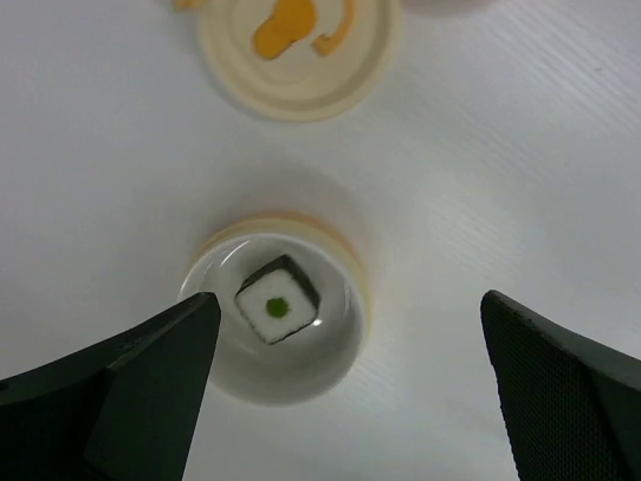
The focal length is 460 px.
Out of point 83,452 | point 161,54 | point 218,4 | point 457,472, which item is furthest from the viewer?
point 457,472

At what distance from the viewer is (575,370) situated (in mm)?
84

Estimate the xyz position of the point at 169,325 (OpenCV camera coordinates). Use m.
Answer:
(-0.037, 0.021, 0.114)

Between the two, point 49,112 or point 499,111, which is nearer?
point 499,111

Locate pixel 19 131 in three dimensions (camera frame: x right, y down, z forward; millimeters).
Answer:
(-193, -70, 304)

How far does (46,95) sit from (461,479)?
1.296ft

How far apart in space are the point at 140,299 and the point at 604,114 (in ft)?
1.074

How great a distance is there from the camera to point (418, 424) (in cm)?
33.5

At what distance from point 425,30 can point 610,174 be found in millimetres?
148

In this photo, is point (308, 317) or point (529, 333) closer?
point (529, 333)

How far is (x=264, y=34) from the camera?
26.4 centimetres

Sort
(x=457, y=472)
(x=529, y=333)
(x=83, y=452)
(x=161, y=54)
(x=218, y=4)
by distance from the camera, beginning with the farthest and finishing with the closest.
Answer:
(x=457, y=472)
(x=161, y=54)
(x=218, y=4)
(x=529, y=333)
(x=83, y=452)

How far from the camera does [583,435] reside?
0.081 m

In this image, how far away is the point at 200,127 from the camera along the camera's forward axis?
0.295m

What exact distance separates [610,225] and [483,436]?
17.6cm

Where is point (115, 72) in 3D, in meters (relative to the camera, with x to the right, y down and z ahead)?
(-0.127, -0.104, 0.291)

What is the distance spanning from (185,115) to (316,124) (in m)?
0.083

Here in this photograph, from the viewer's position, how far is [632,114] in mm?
274

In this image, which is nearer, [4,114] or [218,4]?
[218,4]

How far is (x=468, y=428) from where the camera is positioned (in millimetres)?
334

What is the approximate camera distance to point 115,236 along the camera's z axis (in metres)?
0.316

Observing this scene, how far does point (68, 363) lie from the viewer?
0.092 metres

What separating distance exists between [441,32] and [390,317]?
0.604ft
